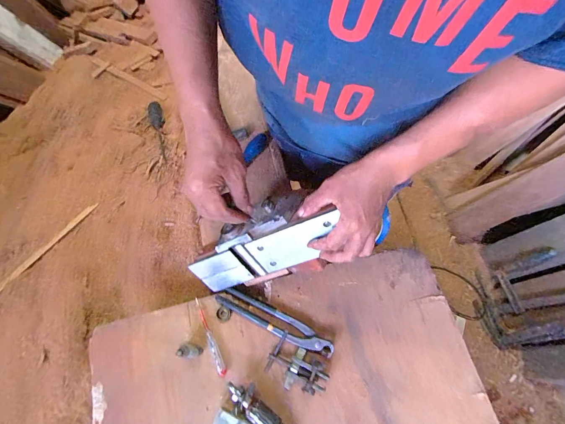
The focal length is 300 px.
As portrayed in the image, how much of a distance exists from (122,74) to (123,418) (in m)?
1.019

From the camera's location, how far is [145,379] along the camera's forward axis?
0.529 metres

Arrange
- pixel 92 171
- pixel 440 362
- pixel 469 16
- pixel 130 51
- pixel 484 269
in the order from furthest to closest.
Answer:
pixel 484 269 → pixel 130 51 → pixel 92 171 → pixel 440 362 → pixel 469 16

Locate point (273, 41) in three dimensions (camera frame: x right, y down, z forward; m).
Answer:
(-0.009, -0.173, 0.307)

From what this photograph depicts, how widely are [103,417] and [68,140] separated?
2.540 feet

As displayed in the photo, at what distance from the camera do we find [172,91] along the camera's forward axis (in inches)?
36.43

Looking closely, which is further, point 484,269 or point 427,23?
point 484,269

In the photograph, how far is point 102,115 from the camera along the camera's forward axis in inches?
37.09

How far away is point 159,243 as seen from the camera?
2.341ft

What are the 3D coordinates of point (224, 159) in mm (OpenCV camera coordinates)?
(-72, -66, 376)

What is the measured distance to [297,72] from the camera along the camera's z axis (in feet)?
1.091

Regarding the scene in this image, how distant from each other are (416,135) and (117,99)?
37.39 inches

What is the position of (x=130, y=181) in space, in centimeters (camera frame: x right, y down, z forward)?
(-40.3, -8.1, 80.3)

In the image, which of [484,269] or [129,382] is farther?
[484,269]

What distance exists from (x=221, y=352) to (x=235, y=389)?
0.068 meters

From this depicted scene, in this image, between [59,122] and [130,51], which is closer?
[59,122]

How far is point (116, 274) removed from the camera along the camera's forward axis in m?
0.683

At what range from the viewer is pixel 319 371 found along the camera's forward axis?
0.487 metres

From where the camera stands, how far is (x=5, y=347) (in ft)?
2.074

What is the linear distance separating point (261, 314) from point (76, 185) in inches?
25.42

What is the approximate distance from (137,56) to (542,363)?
181.7 cm

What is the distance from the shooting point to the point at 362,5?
0.758 ft

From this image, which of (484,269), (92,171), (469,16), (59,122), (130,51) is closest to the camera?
(469,16)
